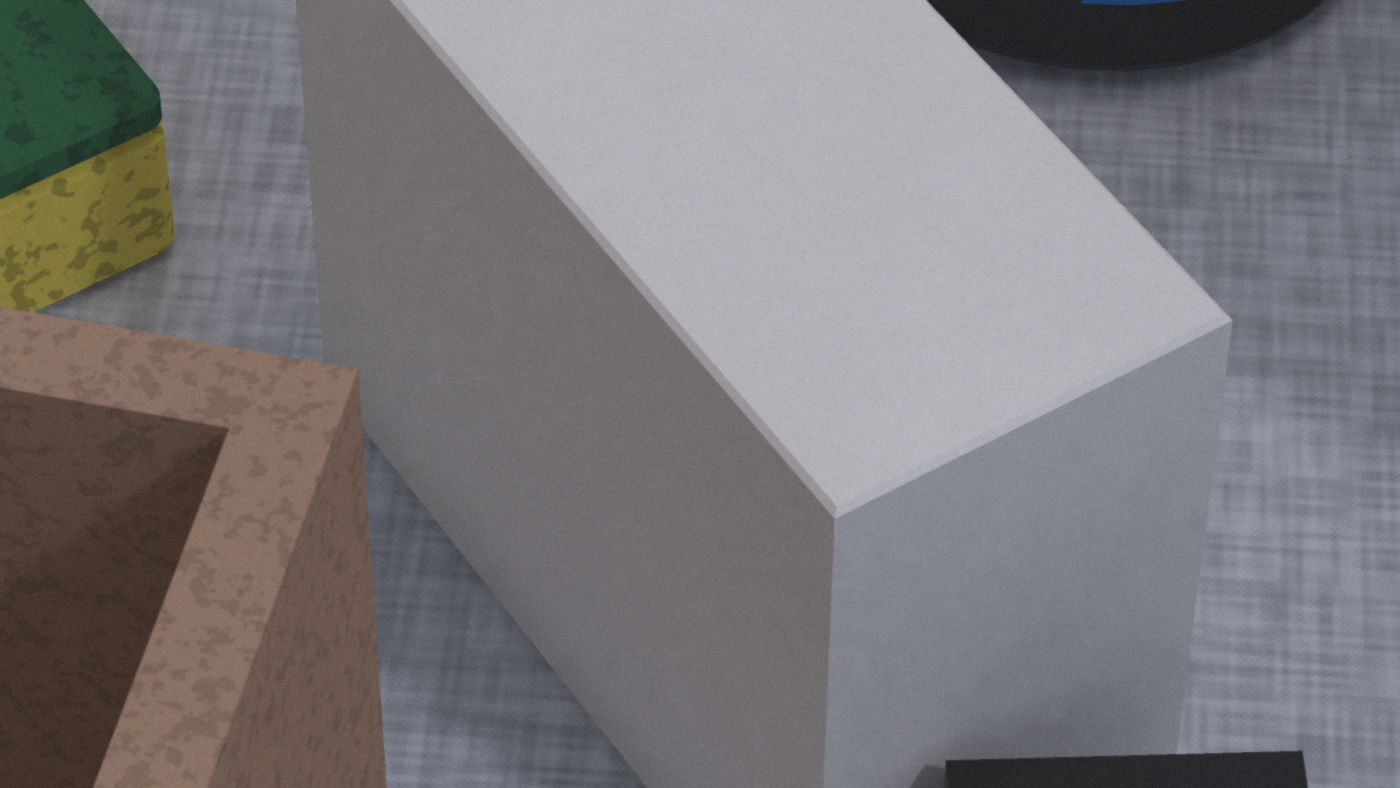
Q: What is the distance between the camera and the surface at (365, 437) in centimeters? Format: JSON
A: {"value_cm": 67.9}
Q: Taking depth into account, what's the distance between the surface at (103, 318) and the surface at (1022, 419) in centimeters? Format: JSON
A: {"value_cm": 18.1}
Q: Checking: how far is the surface at (74, 492) from the surface at (803, 427) in centimeters? Format: JSON
A: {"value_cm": 16.7}
Q: Estimate the distance between the camera and the surface at (103, 318). (in centimeters) Format: JSON
A: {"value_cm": 69.3}
